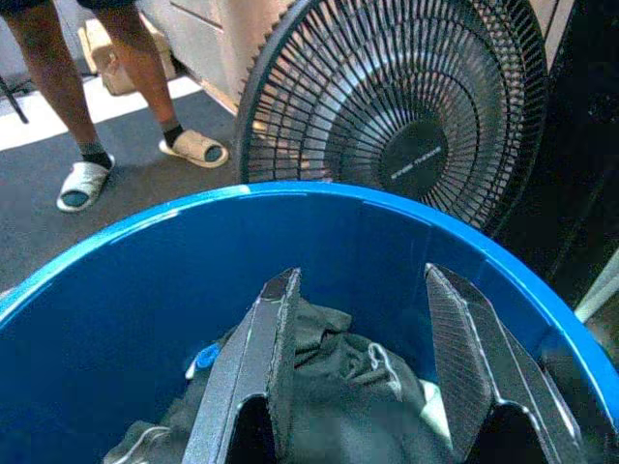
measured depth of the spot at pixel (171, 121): 123.1 centimetres
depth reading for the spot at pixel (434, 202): 42.7 centimetres
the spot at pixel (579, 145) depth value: 44.1 centimetres
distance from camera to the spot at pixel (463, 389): 8.0 centimetres
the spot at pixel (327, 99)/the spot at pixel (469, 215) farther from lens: The spot at pixel (469, 215)
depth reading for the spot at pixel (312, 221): 28.1 centimetres
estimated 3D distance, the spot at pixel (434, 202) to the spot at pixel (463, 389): 36.7 centimetres
